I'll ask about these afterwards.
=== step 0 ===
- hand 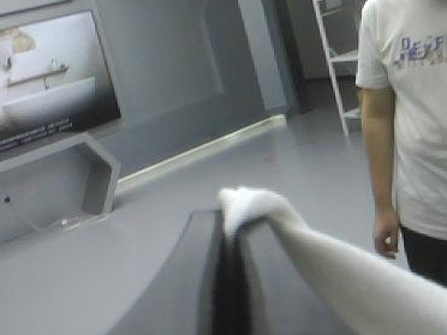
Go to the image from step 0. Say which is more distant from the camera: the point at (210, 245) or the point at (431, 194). Of the point at (210, 245) and the point at (431, 194), the more remote from the camera is the point at (431, 194).
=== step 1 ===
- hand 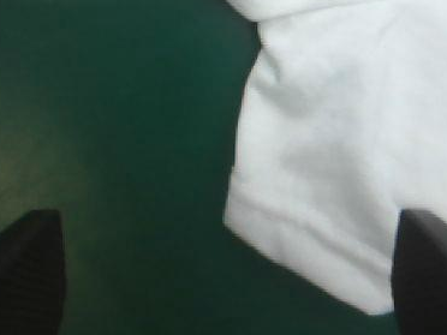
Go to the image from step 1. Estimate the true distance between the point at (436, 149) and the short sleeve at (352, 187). The point at (436, 149) and the short sleeve at (352, 187) sit about 0.032m from each other.
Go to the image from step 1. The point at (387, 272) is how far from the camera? The camera sees the point at (387, 272) at a depth of 0.206m.
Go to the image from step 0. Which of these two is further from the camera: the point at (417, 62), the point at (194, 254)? Of the point at (417, 62) and the point at (194, 254), the one sitting further away is the point at (417, 62).
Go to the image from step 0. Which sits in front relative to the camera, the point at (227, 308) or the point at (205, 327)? Of the point at (227, 308) and the point at (205, 327), the shallower in depth is the point at (205, 327).
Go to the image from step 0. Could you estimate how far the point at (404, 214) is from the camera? From where the picture was taken, the point at (404, 214) is about 1.218m away.
